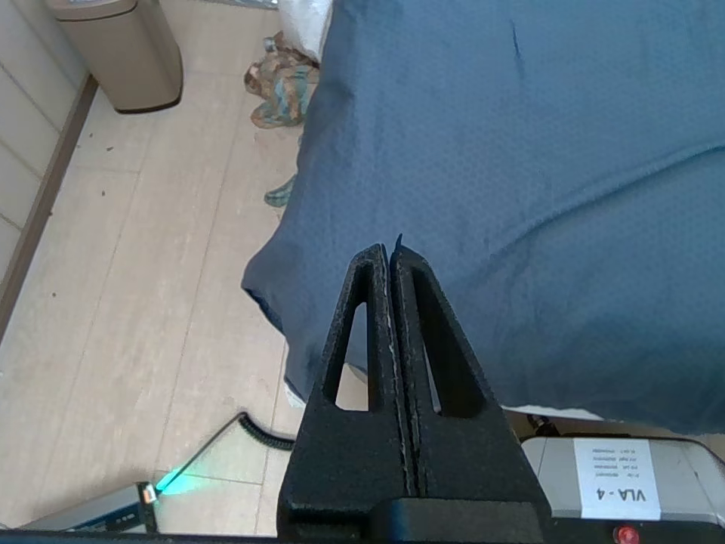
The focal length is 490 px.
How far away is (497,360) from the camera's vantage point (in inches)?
16.11

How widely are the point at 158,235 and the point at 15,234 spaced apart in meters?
0.248

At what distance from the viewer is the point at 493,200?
1.338ft

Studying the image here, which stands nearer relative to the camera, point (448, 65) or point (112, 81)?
point (448, 65)

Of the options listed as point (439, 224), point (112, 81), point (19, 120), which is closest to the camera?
point (439, 224)

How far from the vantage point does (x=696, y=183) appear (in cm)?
41.7

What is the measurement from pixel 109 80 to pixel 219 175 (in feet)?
0.989

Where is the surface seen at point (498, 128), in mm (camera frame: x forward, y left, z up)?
(429, -117, 124)

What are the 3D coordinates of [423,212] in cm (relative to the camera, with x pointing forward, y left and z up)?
(40.5, -5.0, 4.8)

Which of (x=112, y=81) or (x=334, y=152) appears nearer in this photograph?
(x=334, y=152)

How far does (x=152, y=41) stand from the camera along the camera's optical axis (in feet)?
3.192

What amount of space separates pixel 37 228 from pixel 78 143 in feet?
0.810

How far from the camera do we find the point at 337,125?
0.438m

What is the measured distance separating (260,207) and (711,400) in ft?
2.721

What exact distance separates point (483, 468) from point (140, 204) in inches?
42.44

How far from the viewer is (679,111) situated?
17.65 inches

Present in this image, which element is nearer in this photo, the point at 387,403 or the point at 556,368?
the point at 387,403

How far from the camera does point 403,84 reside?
0.439m

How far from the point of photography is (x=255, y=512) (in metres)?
0.813

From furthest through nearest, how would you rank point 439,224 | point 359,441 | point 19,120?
1. point 19,120
2. point 439,224
3. point 359,441

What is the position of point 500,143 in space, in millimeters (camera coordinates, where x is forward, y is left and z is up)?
(424, -117, 109)

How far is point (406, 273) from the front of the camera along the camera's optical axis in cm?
11.2

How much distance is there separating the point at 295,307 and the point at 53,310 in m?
0.689
